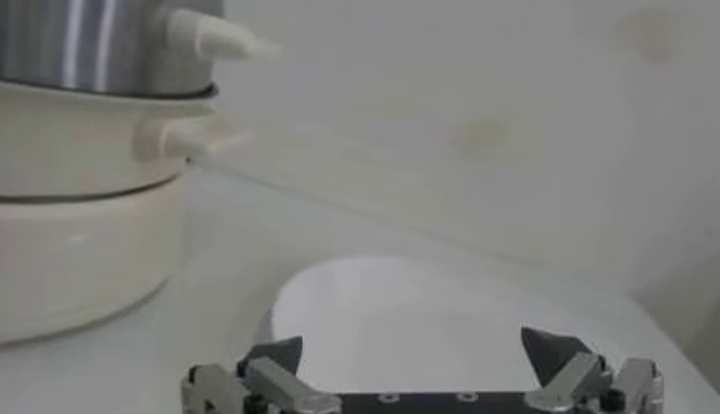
Along the camera's viewing axis, the steamer at (25, 4) is 25 centimeters out.
The camera sees the plate at (420, 309) at a depth of 48 centimeters.
The z-distance from the camera to pixel (308, 216) is 67 centimeters.
Pixel (498, 409) lies at roughly 16 centimeters from the camera.
The distance from the camera to pixel (258, 248) exceeds that to pixel (115, 28) by 26 centimeters.
The estimated depth of pixel (147, 393) from the camera is 31 centimeters.
From where the picture was taken, pixel (454, 245) is about 72 centimeters away.
In camera coordinates, pixel (595, 117) has a depth of 67 centimeters.
